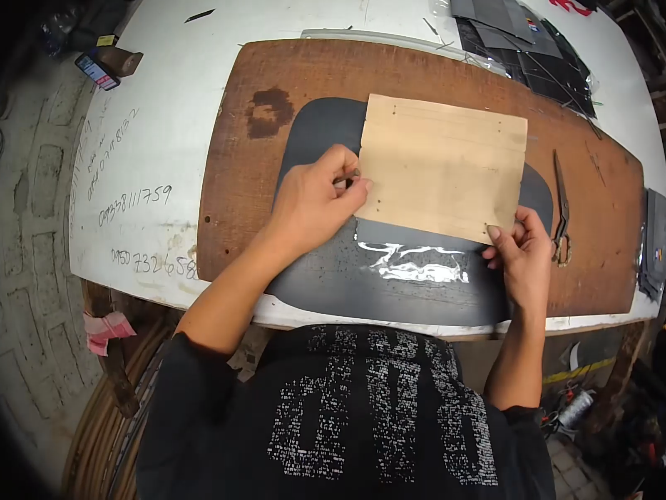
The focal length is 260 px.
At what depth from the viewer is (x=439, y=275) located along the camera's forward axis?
313 mm

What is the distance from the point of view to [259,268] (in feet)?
0.874

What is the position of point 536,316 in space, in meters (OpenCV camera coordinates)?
(0.236, 0.078, 0.223)

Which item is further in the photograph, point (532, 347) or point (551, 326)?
point (551, 326)

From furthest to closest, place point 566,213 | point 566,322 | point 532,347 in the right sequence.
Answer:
1. point 566,322
2. point 566,213
3. point 532,347

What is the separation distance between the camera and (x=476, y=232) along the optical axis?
0.948ft

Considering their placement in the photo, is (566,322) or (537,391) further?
(566,322)

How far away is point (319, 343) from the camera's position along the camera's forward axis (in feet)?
1.005

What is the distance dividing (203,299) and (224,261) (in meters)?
0.078

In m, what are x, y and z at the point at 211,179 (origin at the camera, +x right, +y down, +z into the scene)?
(-0.178, -0.101, 0.332)

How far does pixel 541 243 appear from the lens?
8.49 inches

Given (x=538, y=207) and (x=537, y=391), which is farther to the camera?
(x=538, y=207)

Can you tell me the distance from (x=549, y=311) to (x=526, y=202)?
0.626ft

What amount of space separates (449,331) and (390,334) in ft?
0.341

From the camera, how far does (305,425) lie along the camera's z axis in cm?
17.1

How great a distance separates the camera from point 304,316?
363 millimetres

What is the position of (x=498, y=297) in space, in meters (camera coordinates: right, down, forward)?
(0.241, 0.070, 0.317)

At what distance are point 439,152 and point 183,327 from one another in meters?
0.391

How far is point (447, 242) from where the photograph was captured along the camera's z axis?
31.4 centimetres

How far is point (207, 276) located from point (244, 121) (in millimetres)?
230

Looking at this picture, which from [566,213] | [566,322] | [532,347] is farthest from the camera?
[566,322]

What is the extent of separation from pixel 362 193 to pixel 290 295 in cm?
16.4

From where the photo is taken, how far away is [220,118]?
32.3 cm
